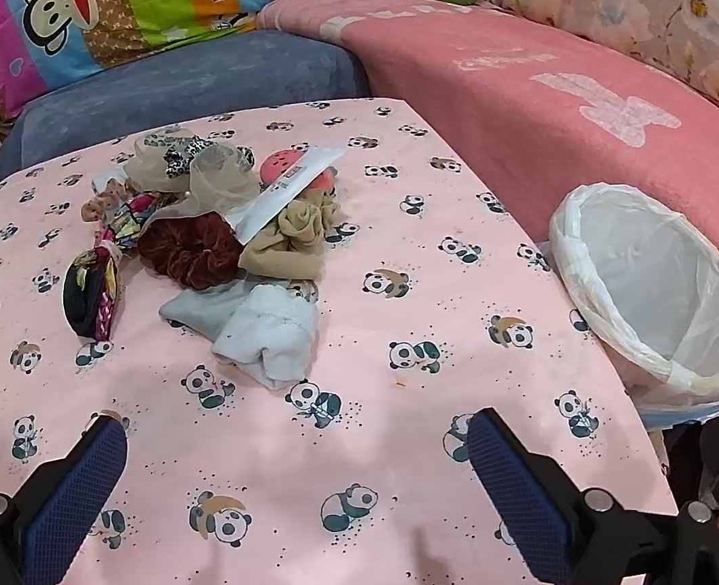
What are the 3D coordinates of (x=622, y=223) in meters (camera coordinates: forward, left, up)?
(0.425, -0.317, 0.079)

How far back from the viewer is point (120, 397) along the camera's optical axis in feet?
0.815

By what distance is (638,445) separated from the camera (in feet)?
0.760

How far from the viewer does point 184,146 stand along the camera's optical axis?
1.075 ft

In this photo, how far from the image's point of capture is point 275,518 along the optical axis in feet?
0.673

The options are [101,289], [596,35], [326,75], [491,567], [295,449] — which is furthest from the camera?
[596,35]

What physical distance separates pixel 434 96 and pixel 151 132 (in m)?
0.468

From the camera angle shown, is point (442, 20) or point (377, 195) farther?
point (442, 20)

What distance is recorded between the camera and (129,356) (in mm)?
272

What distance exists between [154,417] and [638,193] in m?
0.523

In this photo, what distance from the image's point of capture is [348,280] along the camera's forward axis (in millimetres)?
328

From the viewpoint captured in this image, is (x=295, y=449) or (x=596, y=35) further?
(x=596, y=35)

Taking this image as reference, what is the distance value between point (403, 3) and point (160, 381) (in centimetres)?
112.0

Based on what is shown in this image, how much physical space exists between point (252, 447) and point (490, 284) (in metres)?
0.219

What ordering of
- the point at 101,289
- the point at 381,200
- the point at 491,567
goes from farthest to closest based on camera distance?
the point at 381,200 > the point at 101,289 > the point at 491,567

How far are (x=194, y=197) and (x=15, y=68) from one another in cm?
84.7

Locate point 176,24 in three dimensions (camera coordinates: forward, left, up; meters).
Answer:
(0.845, 0.445, 0.702)

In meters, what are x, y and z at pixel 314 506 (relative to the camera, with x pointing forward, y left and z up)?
(0.212, 0.022, -0.119)

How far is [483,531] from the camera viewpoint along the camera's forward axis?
0.664ft

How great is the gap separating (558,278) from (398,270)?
144 mm

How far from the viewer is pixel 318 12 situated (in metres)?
0.872

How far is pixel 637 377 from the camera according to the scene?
10.62 inches
